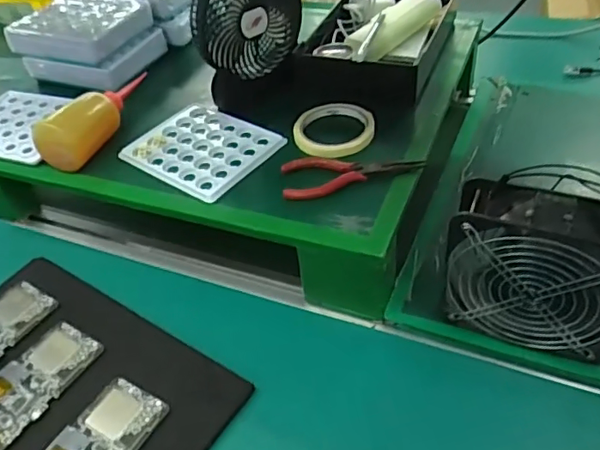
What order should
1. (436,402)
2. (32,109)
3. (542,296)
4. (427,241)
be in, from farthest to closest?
(32,109) → (427,241) → (436,402) → (542,296)

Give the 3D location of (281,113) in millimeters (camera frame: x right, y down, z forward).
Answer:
(-24, -150, 743)

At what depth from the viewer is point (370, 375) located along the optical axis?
1.714 ft

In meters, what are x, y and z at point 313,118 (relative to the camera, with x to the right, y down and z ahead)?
(0.017, -0.129, 0.666)

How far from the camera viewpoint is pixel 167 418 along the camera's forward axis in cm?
51.1

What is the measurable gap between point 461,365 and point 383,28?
1.430 feet

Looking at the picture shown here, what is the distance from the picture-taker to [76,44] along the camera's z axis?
0.73m

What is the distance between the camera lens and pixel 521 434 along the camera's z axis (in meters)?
0.51

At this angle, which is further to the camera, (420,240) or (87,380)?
(420,240)

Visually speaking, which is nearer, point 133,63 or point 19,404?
point 19,404

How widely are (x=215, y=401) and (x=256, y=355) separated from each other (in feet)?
0.20

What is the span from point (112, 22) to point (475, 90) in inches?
21.31

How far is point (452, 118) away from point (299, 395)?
45.9 centimetres

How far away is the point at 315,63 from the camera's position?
710 mm

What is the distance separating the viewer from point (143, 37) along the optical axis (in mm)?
789

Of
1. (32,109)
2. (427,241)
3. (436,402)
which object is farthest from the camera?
(32,109)

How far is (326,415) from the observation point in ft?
1.67

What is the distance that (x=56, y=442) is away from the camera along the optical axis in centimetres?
50.1

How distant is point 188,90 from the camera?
78.1 centimetres

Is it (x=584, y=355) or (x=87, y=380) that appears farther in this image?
(x=87, y=380)

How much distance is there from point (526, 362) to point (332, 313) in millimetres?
195

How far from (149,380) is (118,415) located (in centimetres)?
4.2

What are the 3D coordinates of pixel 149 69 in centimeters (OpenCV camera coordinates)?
(-21.7, -22.4, 79.6)
